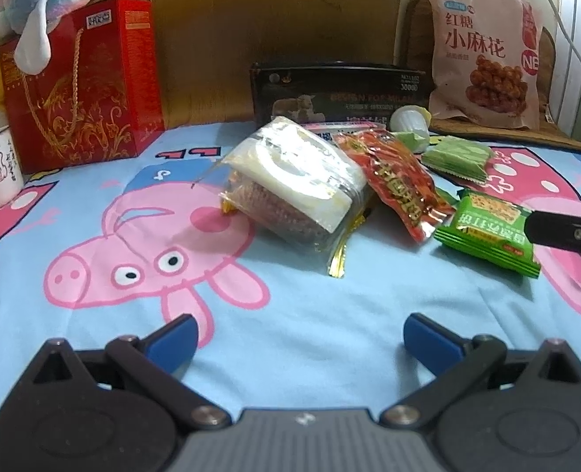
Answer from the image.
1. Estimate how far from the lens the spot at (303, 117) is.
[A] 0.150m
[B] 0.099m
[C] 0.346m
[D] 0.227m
C
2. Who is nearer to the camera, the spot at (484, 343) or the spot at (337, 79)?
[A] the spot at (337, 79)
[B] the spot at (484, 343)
B
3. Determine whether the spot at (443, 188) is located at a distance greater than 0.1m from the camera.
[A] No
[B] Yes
B
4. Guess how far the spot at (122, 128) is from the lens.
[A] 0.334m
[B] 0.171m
A
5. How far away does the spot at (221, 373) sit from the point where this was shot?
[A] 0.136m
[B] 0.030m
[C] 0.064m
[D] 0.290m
A
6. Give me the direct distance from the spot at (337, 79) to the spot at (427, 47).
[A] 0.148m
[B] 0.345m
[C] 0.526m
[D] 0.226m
D
